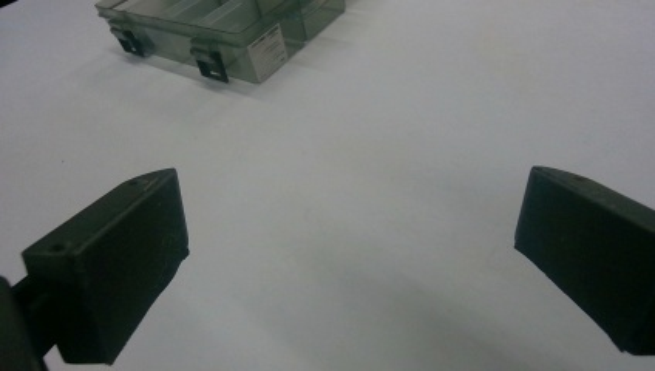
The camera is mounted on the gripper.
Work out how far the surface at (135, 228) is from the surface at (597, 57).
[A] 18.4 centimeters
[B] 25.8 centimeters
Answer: [B] 25.8 centimeters
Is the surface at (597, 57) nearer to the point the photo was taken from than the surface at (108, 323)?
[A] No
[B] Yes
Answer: [A] No
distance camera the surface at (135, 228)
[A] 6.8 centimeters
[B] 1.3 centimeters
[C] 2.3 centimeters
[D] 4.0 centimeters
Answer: [A] 6.8 centimeters
